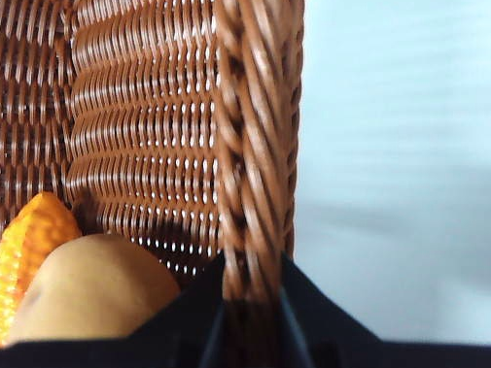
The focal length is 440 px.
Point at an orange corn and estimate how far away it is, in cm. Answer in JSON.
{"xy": [45, 225], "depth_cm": 18.7}
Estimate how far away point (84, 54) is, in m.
0.22
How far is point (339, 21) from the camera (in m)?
0.35
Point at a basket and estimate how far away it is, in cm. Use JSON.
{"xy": [117, 76], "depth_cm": 20.2}
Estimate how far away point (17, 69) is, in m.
0.22
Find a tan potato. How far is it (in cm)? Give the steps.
Location: (101, 284)
Opposite edges: (28, 290), (175, 283)
Size in pixels = √((175 - 28)² + (290 - 283)²) = 147 px
Physical size ≈ 4.8 cm
Depth = focal length × physical size / size in pixels = 440 × 4.8 / 147 = 14.4 cm
